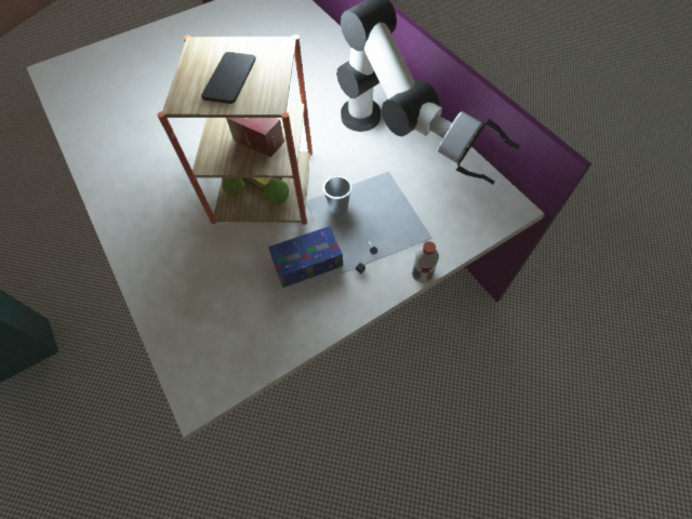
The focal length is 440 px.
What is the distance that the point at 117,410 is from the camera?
5.334 feet

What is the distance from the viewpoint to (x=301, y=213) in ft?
3.939

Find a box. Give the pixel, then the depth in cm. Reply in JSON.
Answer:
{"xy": [257, 133], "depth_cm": 105.4}

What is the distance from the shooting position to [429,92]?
1.085 meters

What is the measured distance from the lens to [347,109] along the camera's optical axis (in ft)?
4.689

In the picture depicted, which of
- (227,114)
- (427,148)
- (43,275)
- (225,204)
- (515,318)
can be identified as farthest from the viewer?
(43,275)

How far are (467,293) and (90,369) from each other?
1.537m

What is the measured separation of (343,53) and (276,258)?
938 millimetres

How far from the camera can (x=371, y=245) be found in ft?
3.937

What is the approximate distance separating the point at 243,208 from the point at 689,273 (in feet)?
6.107

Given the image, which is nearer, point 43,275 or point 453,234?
point 453,234

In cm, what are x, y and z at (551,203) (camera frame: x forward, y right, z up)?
(126.7, 59.6, 16.1)

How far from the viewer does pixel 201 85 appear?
963mm

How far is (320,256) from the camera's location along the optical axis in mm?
1117

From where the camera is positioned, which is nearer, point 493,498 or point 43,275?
point 493,498

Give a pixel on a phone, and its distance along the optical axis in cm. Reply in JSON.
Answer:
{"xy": [228, 77], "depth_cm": 96.3}

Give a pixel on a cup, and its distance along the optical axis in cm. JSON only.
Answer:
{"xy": [337, 190], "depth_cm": 125.3}

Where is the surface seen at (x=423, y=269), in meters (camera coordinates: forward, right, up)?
(1.086, 0.192, -0.025)

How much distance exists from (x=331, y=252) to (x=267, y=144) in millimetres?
309

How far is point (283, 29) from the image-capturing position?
1.713 meters
